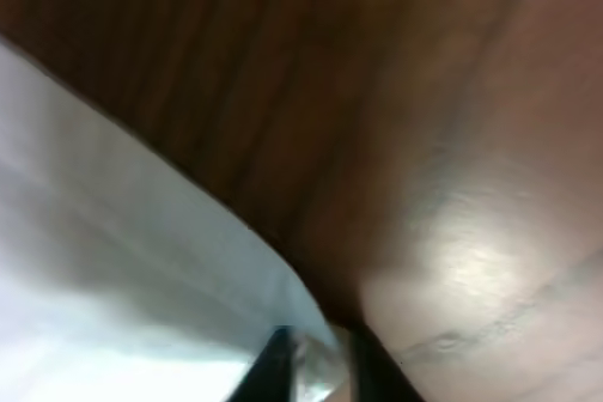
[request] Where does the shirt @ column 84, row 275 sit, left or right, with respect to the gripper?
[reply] Left
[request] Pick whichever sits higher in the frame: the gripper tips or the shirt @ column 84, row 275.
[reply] The shirt @ column 84, row 275
